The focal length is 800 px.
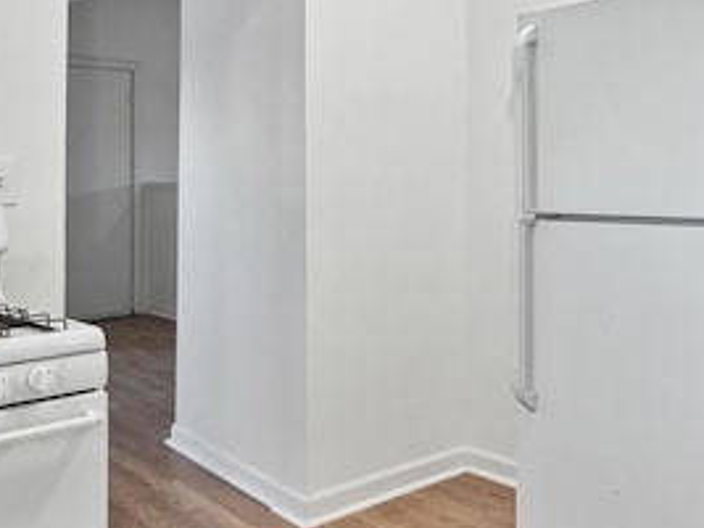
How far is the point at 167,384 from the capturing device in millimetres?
4751

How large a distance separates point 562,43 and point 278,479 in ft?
6.10

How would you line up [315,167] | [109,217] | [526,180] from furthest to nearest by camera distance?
[109,217] → [315,167] → [526,180]

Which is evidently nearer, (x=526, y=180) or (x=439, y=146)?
(x=526, y=180)

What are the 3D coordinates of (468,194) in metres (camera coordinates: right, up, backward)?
(0.47, 0.28, -3.13)

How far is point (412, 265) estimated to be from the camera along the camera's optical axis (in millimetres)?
3033

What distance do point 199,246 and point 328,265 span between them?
860 millimetres

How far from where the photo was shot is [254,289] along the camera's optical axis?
3.08m

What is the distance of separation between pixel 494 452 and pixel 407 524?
19.6 inches

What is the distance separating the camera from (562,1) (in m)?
2.69

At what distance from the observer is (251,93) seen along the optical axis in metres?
3.03

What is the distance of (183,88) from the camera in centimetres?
353

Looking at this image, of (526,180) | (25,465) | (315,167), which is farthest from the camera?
(315,167)

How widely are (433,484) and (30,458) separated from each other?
187cm

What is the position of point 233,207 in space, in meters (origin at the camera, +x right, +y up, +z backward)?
(-0.44, 0.23, -3.20)

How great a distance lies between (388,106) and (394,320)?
79cm

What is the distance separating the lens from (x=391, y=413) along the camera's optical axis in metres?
3.03

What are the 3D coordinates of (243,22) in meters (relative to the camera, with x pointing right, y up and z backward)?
(-0.40, 0.92, -3.05)

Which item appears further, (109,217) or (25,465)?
(109,217)

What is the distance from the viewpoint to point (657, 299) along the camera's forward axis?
5.49 ft

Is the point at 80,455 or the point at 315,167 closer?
the point at 80,455

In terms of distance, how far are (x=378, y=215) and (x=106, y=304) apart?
444 centimetres

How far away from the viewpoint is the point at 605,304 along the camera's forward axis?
5.87 feet
